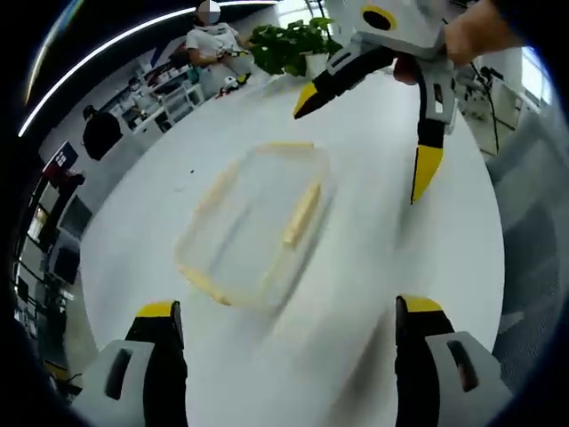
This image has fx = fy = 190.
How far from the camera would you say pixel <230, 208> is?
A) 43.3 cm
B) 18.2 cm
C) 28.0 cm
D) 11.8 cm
C)

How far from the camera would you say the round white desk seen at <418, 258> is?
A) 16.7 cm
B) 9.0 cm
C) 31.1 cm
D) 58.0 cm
A)

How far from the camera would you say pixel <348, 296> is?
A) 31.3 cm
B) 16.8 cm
B)

